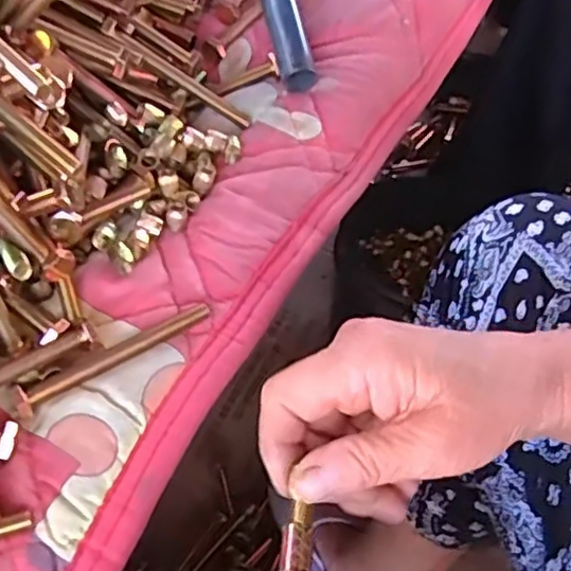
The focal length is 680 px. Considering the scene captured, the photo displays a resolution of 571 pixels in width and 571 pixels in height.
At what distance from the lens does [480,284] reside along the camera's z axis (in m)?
0.44

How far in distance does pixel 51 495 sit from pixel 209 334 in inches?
4.33

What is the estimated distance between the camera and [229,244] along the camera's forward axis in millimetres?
378

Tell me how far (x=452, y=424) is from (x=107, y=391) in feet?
0.53

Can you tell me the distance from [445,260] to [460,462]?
0.25m

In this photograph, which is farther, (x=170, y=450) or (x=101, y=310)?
(x=101, y=310)

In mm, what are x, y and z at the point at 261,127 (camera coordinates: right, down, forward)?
(-16, -98, 444)

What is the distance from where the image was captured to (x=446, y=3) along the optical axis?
57.5 cm

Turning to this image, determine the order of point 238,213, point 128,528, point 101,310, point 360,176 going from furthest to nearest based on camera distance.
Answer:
point 360,176 > point 238,213 > point 101,310 > point 128,528

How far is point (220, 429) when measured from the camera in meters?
0.80

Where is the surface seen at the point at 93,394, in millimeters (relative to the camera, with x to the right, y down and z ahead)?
(-89, 51, 309)

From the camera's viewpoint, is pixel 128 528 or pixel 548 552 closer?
pixel 128 528

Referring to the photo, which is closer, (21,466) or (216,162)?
(21,466)

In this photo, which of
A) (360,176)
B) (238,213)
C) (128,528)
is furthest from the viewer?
(360,176)

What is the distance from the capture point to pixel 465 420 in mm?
237

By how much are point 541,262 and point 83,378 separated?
274 mm

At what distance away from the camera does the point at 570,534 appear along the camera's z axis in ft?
1.24

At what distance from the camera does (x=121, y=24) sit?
426mm

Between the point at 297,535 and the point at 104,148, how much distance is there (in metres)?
0.26

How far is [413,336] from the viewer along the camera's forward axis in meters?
0.25

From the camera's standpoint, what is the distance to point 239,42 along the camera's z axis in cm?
50.4

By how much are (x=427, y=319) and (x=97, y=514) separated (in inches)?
10.85

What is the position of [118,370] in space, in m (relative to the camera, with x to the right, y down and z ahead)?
(-0.080, 0.041, 0.320)
